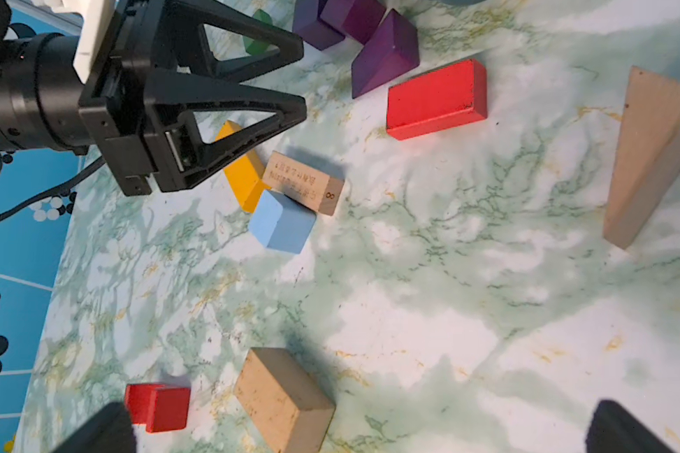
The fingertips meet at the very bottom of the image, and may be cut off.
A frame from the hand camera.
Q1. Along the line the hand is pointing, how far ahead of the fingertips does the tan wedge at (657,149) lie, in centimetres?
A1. 9.1 cm.

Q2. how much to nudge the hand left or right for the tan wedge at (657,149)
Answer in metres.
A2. That's 0.110 m right.

